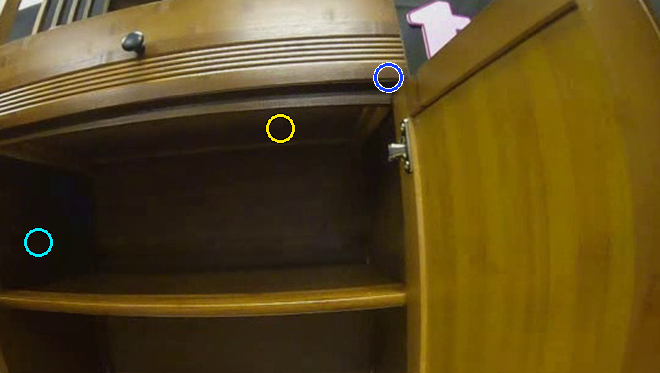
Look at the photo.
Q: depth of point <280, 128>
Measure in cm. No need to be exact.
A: 55 centimeters
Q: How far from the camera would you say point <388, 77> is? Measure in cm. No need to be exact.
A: 39 centimeters
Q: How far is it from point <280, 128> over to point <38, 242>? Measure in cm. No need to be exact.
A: 48 centimeters
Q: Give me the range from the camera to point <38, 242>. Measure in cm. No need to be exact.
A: 54 centimeters
